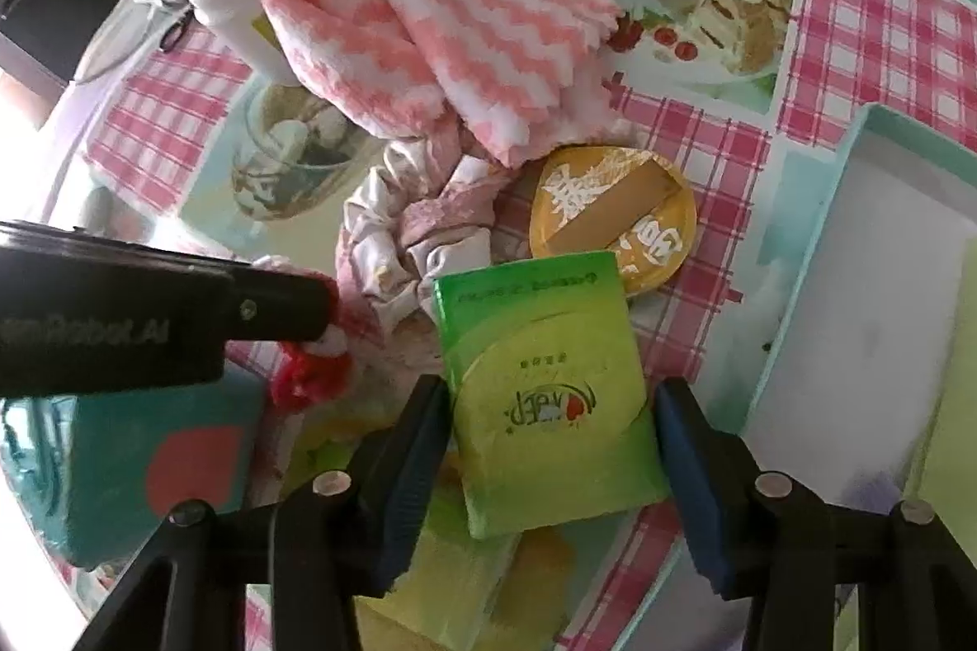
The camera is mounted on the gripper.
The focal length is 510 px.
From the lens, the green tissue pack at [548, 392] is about 11.1 centimetres away.
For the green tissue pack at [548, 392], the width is 4.4 centimetres.
